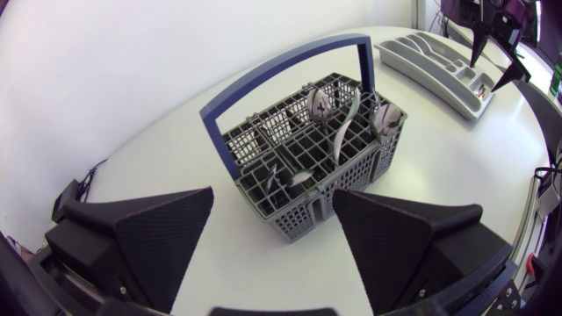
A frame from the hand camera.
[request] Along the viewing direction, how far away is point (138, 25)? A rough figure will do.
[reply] 417 mm.
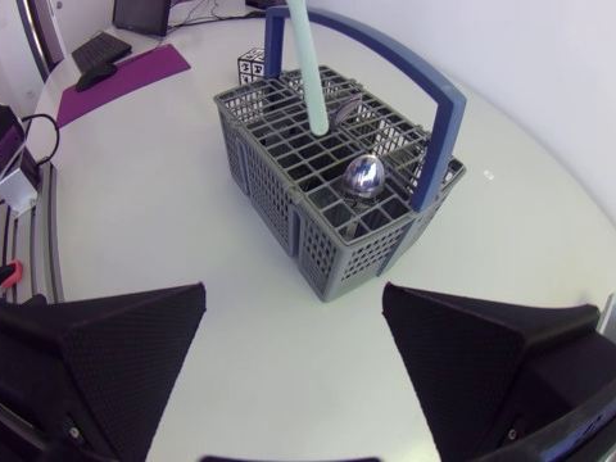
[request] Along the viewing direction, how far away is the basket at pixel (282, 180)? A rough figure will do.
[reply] 207 mm.
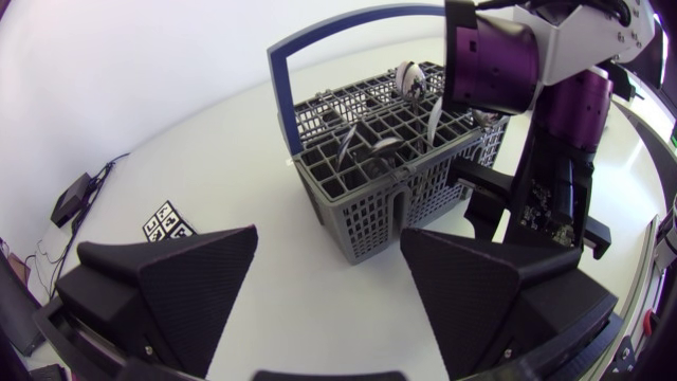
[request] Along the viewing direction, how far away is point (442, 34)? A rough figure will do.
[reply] 747 mm.
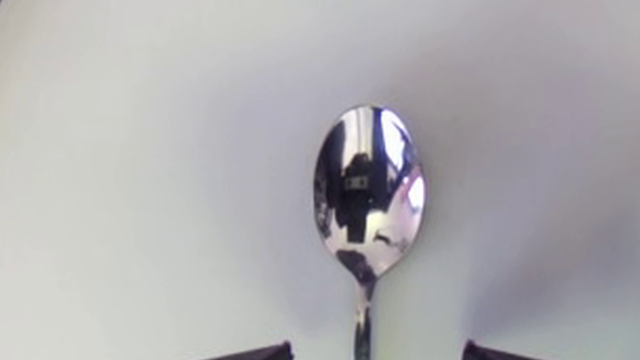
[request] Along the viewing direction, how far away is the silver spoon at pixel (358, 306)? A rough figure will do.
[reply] 123 mm.
